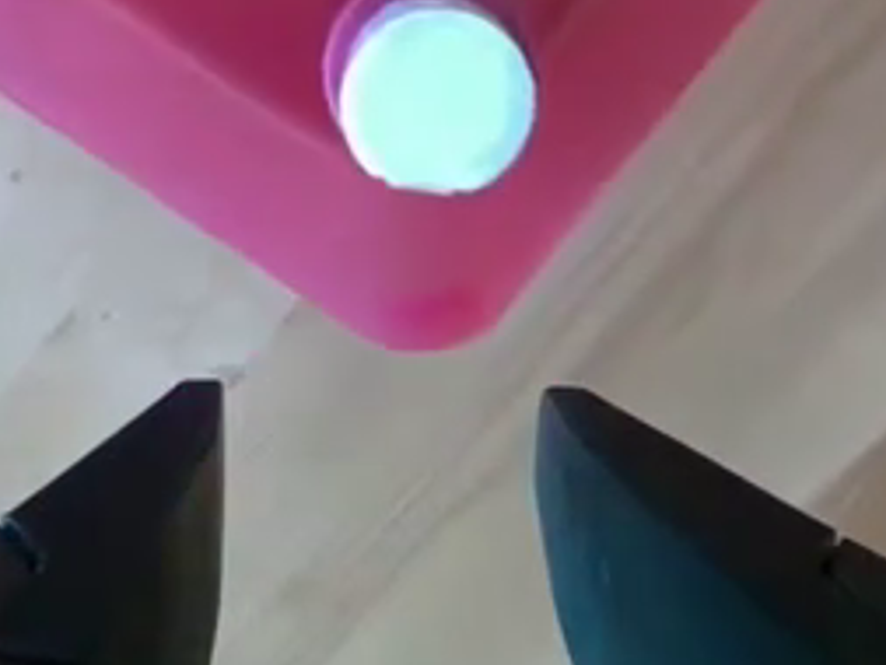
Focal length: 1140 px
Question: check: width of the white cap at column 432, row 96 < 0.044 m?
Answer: Yes

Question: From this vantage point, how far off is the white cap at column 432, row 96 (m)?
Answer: 0.156 m.

